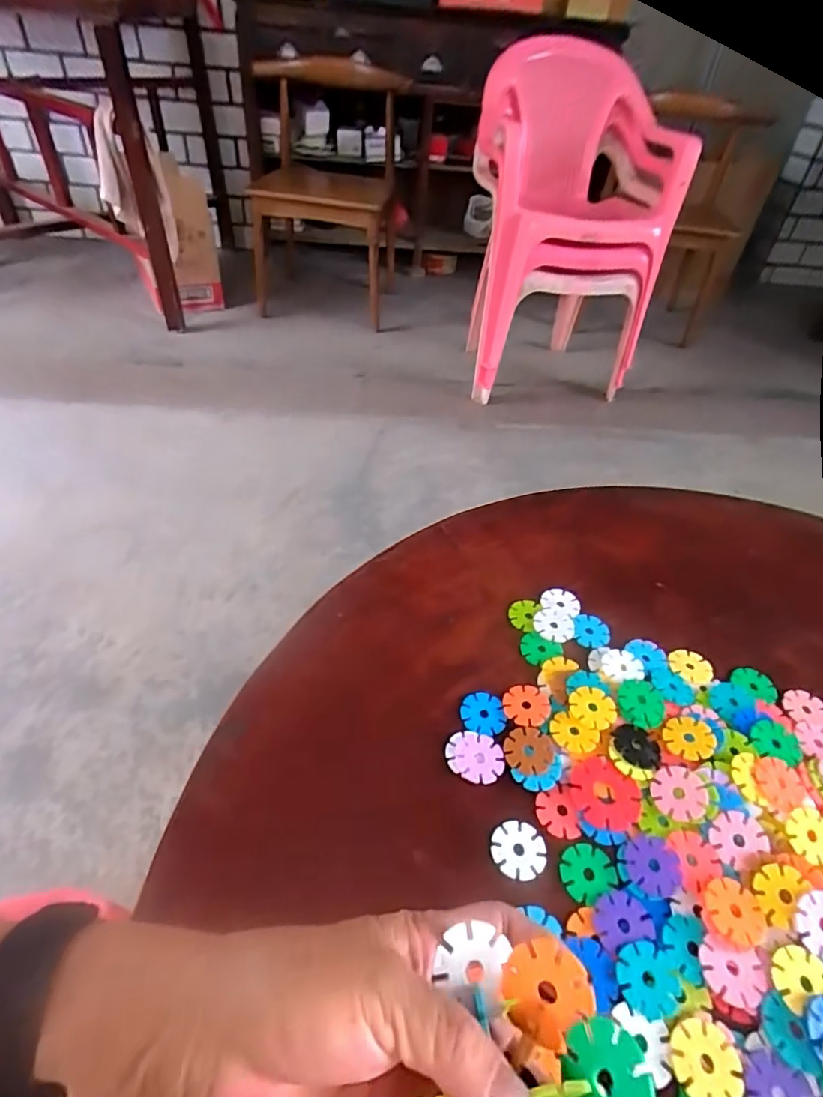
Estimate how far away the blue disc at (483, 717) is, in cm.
38.8
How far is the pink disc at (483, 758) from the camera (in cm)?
36.1
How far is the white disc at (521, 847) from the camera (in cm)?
32.4
